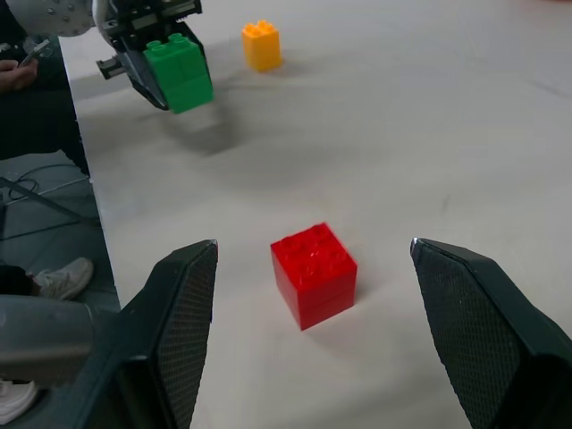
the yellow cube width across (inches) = 1.6
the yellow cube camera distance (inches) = 14.3
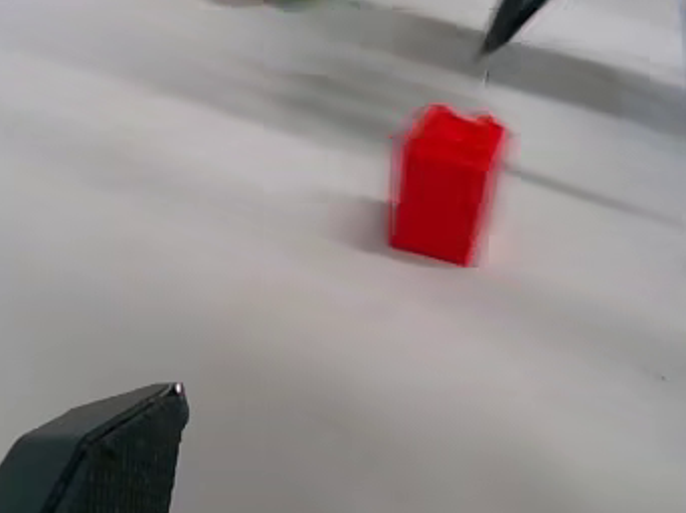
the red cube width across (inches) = 1.2
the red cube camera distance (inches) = 9.7
